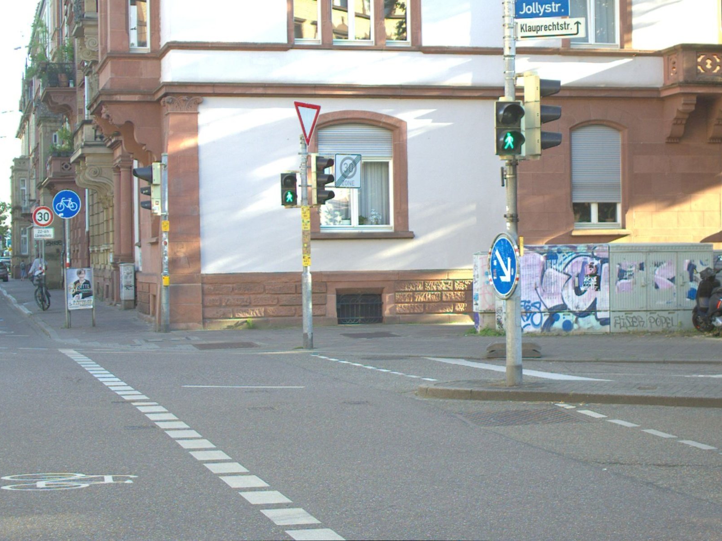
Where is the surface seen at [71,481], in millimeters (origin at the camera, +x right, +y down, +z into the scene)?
(-1915, 1392, 10248)

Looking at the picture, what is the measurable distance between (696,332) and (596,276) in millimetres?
2012

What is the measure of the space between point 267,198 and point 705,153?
9504mm

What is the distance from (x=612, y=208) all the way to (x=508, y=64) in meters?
5.60

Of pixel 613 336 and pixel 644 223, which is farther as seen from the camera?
pixel 644 223

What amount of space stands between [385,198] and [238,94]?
12.6 ft

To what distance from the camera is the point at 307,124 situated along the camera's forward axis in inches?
1229

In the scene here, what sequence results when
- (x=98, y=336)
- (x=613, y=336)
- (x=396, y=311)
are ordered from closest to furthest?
(x=613, y=336) → (x=98, y=336) → (x=396, y=311)

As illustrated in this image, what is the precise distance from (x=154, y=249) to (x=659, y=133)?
1188 centimetres

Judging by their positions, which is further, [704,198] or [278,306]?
[704,198]

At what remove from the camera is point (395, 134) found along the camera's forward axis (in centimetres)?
3187

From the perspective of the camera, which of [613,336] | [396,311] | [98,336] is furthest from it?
[396,311]

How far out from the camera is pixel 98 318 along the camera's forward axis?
36387 mm

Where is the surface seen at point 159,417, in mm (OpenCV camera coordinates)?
(-1846, 1340, 14152)

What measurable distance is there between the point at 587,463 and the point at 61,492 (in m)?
3.84

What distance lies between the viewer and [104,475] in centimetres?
1057

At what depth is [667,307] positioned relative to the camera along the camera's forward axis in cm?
2817

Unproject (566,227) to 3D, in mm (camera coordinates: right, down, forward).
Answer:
(4292, -892, 32361)

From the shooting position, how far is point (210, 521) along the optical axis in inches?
340

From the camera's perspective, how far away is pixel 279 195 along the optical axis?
102 feet

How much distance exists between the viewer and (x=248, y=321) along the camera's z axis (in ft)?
101

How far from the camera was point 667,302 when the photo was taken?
28.2 m
